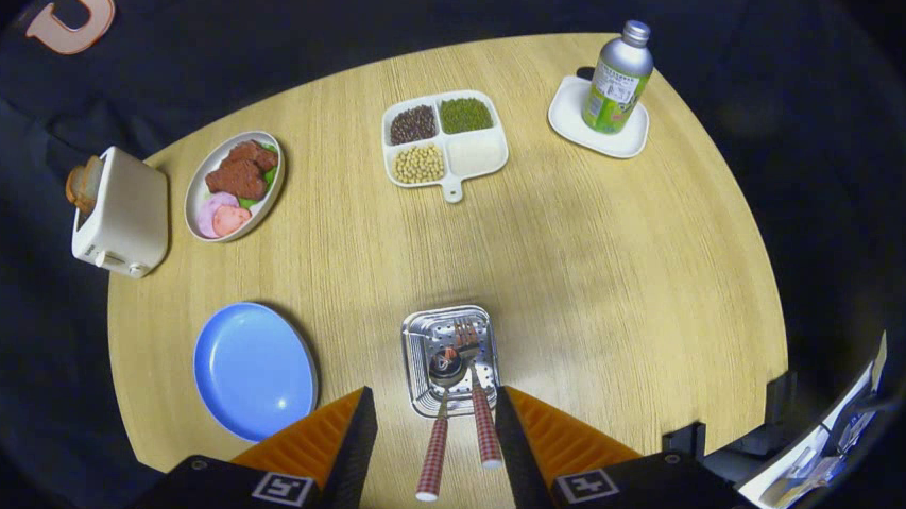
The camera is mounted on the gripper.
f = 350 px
The estimated width of the white divided tray seen at (x=475, y=150) is 0.16 meters.
